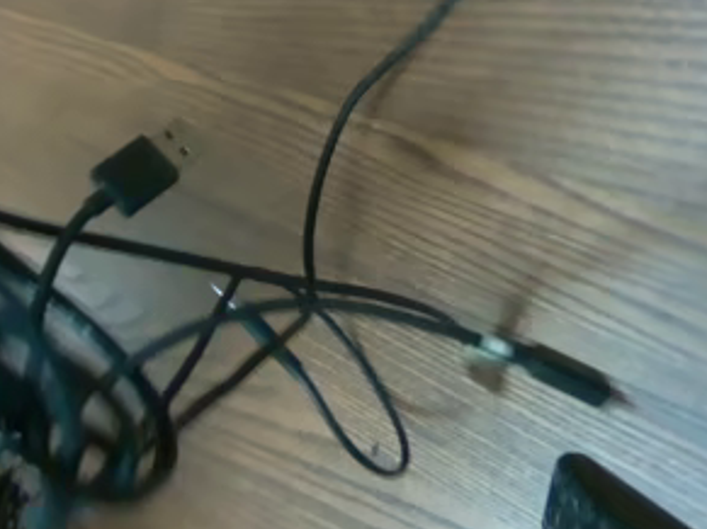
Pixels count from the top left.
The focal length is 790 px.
how far is the point at 635,61 from the point at 688,178 in real life -> 51 millimeters
Tell me how far into the scene the point at 181,464 sits, measured from the camera. -> 510 millimeters
Determine whether the point at 688,178 is positioned farther from the camera than the point at 64,81. Answer yes or no. -> no
Which sits in front relative to the camera, the point at 304,491 or the point at 623,292? -> the point at 623,292
how far away is the point at 623,292 from the point at 304,491 -> 214 millimeters
